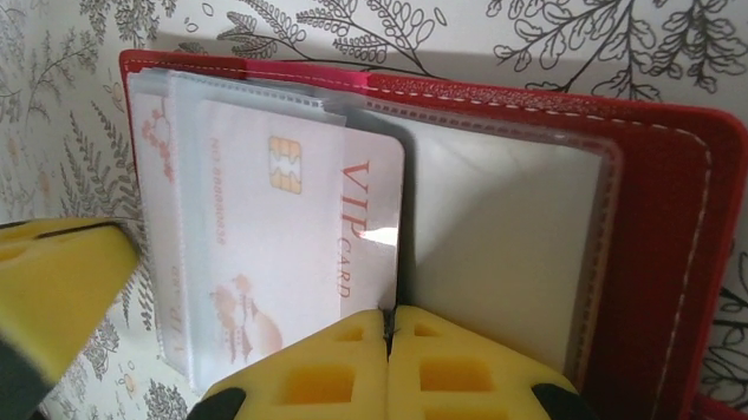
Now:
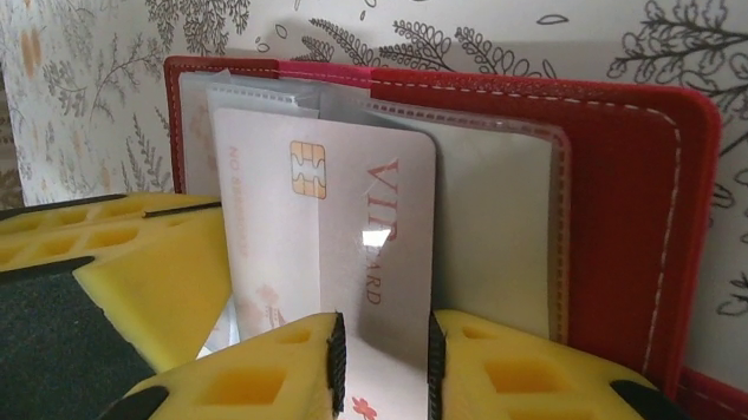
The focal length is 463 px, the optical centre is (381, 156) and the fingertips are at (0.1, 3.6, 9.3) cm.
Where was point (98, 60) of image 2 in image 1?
[31, 61]
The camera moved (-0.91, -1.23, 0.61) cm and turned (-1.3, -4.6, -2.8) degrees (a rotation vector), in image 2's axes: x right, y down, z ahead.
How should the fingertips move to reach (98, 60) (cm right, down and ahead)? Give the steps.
In image 1: (31, 61)
Lens distortion: small
With the camera's turn undone = (31, 61) rotated by (1.3, 4.6, 2.8) degrees = (90, 40)
Shift in y = 40 - 60 = -20 px
Pixels from centre = 40 - 156 = -116 px
Depth = (focal length * move down - pixels from centre * move ahead) / shift = (463 * (-1.23) - (-116) * 0.61) / (-20) = (-569.49 - (-70.76)) / (-20) = -498.73 / (-20) = 24.9 cm
Right of the camera ≈ -15.4 cm
Down from the camera ≈ -5.2 cm
From the fingertips = (right, down, depth) - fingertips = (-15.4, -5.2, 24.9) - (0.1, 3.6, 9.3) = (-15.5, -8.8, 15.6) cm
Would closing now pinch that exact spot? no
